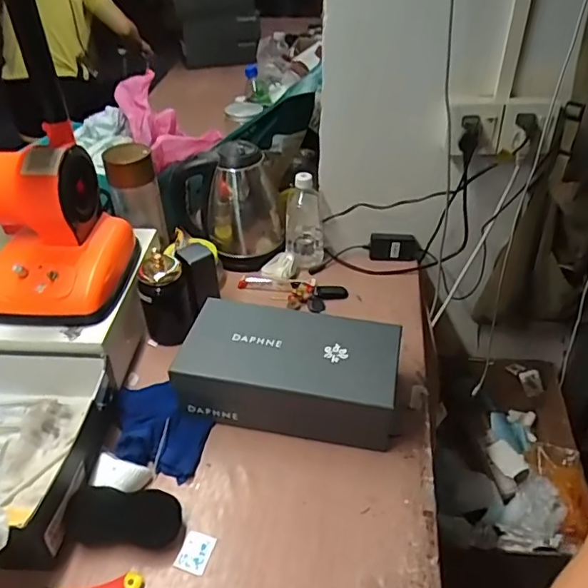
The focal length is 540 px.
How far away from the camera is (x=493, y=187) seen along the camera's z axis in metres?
0.947

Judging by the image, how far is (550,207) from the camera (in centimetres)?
93.9

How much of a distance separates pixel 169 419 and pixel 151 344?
18.8 cm

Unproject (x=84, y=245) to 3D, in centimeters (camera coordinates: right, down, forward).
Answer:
(-30.8, -7.2, 79.8)

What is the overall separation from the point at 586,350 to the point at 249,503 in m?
0.787

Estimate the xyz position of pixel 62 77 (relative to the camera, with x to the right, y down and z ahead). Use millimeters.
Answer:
(-780, -730, 1829)

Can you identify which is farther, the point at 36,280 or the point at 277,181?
the point at 277,181

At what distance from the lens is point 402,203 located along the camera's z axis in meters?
0.992

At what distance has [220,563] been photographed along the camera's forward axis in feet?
2.062

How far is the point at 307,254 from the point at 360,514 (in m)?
0.524

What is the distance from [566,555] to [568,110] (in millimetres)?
742

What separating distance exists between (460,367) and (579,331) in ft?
0.849

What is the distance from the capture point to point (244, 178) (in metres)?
1.003

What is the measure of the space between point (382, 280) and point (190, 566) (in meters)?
0.602

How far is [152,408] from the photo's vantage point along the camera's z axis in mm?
777

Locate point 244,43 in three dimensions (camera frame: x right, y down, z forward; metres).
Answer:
(-0.178, -0.900, 1.953)

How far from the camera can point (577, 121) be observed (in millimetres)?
892

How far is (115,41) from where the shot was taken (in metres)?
2.039

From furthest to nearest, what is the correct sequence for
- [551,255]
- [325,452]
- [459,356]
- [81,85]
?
[81,85] → [459,356] → [551,255] → [325,452]

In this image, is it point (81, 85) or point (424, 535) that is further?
point (81, 85)

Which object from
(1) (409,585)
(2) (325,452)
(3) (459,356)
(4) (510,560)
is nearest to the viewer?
(1) (409,585)

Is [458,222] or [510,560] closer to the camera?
[510,560]

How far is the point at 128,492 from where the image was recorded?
666mm
